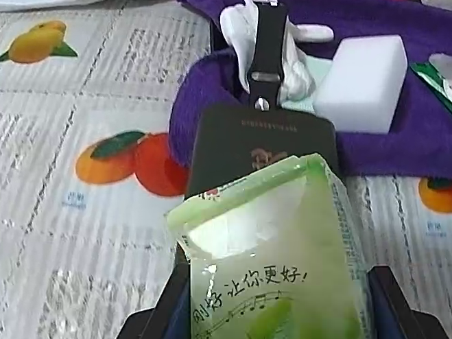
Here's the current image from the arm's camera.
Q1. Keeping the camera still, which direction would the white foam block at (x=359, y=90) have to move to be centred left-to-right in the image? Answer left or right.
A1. left

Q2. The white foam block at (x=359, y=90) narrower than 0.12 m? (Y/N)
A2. Y

